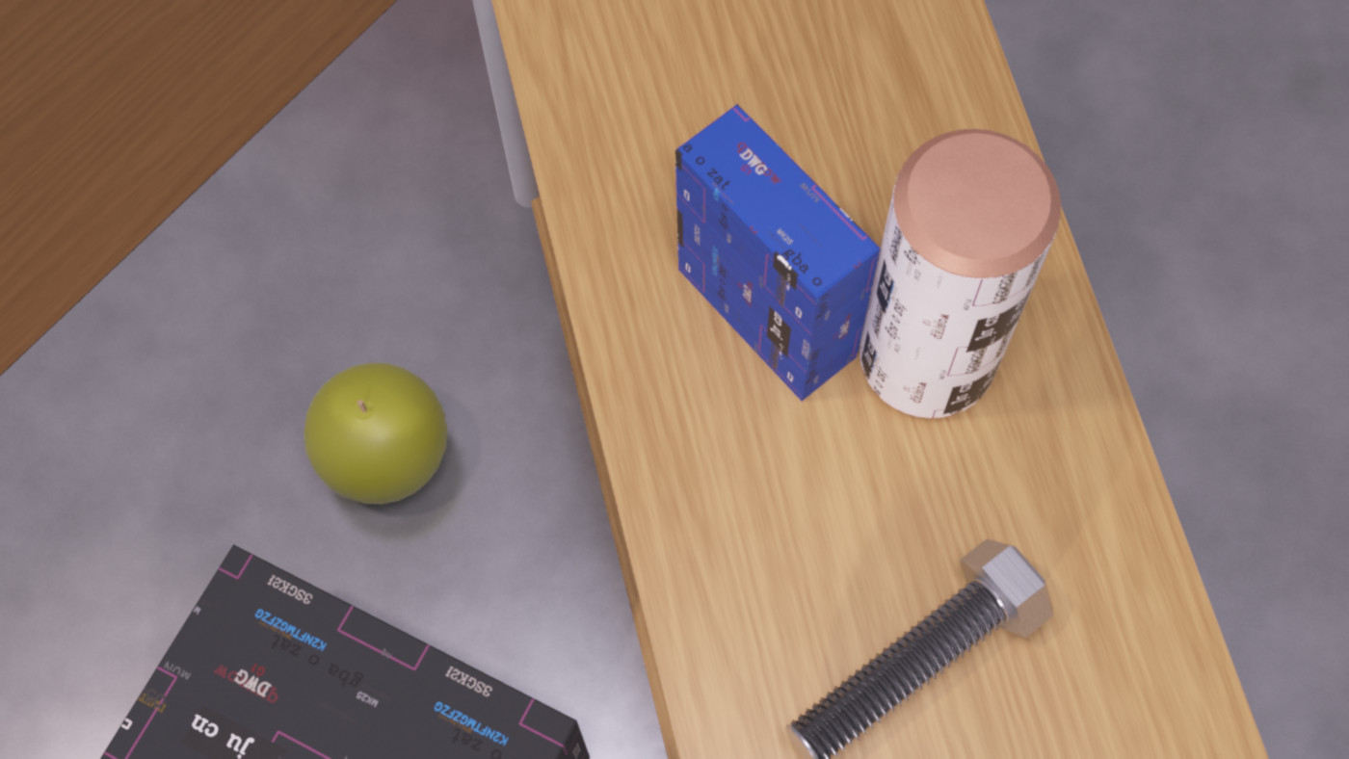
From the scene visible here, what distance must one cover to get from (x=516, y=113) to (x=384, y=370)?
5.47 inches

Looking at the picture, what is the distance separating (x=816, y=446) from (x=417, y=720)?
0.21 metres

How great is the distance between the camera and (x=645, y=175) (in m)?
0.70

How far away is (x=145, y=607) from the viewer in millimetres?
836

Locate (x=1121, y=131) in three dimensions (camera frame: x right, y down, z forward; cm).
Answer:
(24.1, -13.4, 92.6)

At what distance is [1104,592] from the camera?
62.9 cm

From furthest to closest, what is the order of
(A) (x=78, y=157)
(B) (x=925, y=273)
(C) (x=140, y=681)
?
(A) (x=78, y=157) > (C) (x=140, y=681) > (B) (x=925, y=273)

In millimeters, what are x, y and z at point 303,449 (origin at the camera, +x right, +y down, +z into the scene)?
(-188, 35, 865)

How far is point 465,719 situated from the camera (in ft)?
2.35

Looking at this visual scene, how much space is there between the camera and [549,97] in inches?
27.98

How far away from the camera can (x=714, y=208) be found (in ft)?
1.96

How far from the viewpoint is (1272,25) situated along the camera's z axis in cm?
95.0

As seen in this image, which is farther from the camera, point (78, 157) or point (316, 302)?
point (78, 157)

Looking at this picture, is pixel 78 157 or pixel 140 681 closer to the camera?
pixel 140 681

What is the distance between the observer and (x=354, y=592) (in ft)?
2.75

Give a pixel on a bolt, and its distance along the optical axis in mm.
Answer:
(929,648), 599 mm

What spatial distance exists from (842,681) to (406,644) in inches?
8.50
